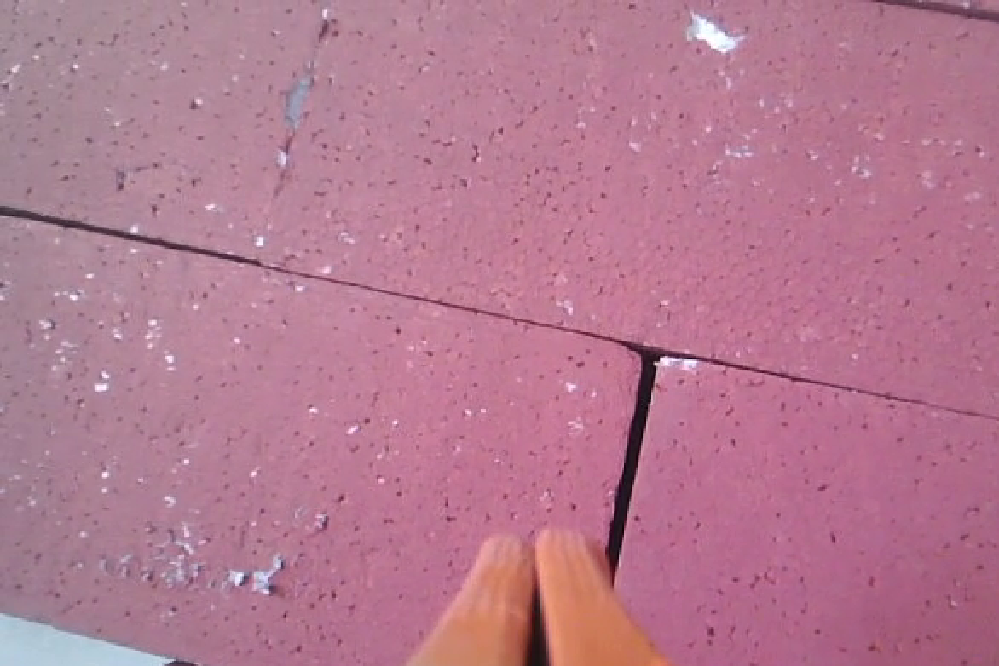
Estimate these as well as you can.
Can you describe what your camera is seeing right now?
I'm looking at a pinkish-red surface made of large slabs or blocks, with dark gaps where they meet. The surface is speckled with small dark pits and has scattered whitish chips and flecks. Two orange gripper fingers are visible at the bottom of the view.

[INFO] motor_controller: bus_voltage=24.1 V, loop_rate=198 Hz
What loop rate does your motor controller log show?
The log shows a loop rate of 198 Hz.

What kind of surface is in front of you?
It's a speckled, pinkish-red surface made of large slabs or blocks.

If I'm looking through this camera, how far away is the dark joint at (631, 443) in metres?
0.247

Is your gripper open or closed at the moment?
Closed, or very nearly so.

